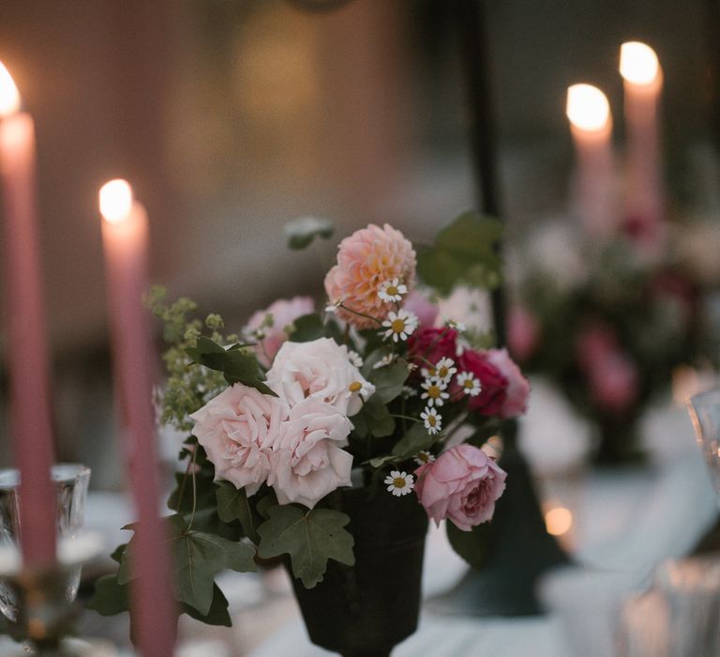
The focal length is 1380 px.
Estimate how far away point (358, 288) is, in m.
0.977
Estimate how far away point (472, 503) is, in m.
0.941
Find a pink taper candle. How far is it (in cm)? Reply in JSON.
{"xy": [138, 413], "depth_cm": 70.9}
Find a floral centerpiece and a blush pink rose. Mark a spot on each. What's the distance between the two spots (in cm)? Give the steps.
Floral centerpiece: pixel (335, 435), depth ≈ 91.1 cm
Blush pink rose: pixel (240, 434), depth ≈ 91.9 cm
Offset in the image plane ≈ 6.3 cm
Depth offset = 91.9 - 91.1 = 0.8 cm
Straight-line distance = √(offset in the image plane² + depth offset²) = √(6.3² + 0.8²) = 6.4 cm
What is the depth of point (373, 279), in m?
0.970
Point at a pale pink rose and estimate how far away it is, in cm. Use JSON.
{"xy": [310, 453], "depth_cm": 91.2}
